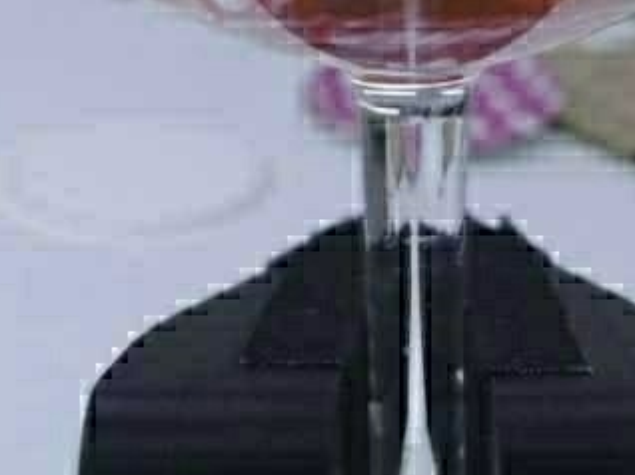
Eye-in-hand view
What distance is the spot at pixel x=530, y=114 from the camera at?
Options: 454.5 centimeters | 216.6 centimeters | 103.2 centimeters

103.2 centimeters

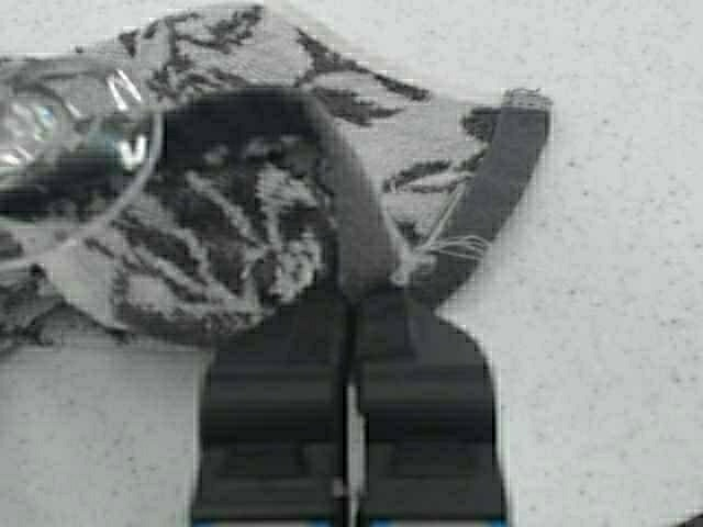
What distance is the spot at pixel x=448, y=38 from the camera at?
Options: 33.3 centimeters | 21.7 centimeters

33.3 centimeters

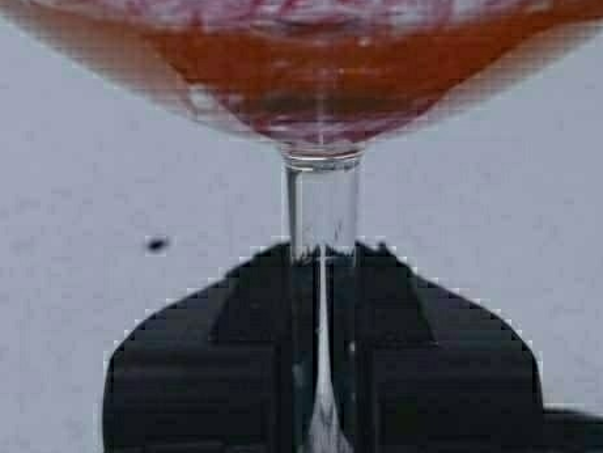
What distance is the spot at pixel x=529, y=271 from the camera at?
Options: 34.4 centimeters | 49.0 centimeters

34.4 centimeters

